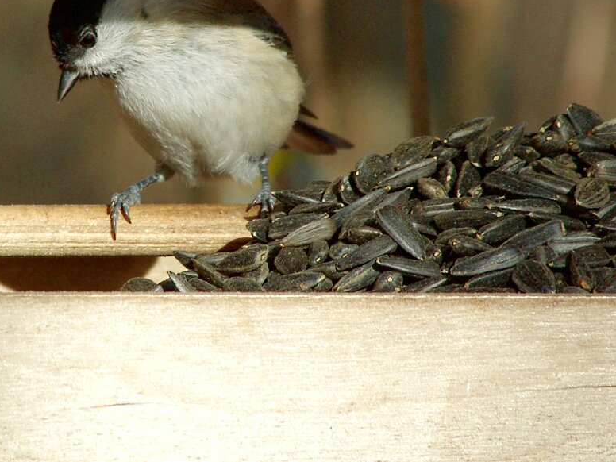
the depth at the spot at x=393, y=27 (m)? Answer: About 0.348 meters.
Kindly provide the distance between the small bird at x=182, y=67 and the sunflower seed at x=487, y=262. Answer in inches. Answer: About 3.2 inches.
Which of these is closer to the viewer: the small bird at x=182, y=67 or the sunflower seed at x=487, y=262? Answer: The sunflower seed.
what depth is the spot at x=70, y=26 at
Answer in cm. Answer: About 24.9 centimeters.
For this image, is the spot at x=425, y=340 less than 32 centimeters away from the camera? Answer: Yes.
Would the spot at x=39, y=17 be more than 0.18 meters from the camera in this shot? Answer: Yes.
